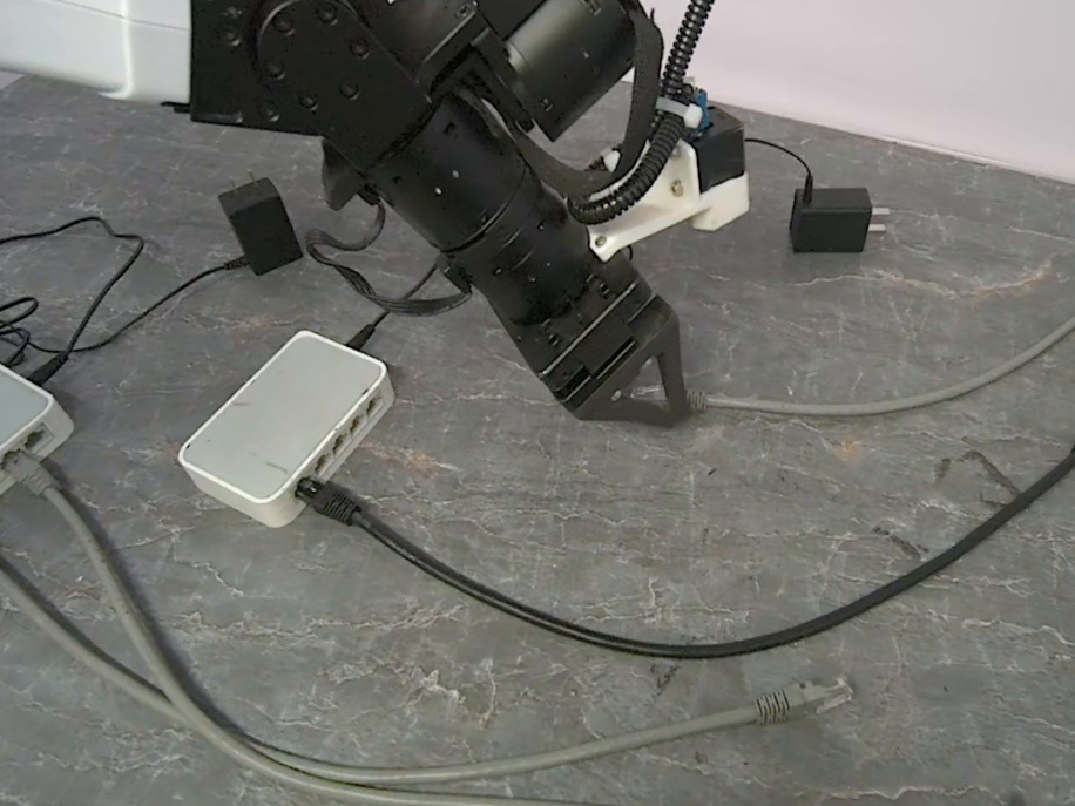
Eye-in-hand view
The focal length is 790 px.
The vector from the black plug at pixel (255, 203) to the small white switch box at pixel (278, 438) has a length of 17.4 cm.
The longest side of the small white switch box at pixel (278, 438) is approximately 10.7 cm.
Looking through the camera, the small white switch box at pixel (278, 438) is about 42.9 cm away.
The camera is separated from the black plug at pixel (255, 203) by 51.6 cm.
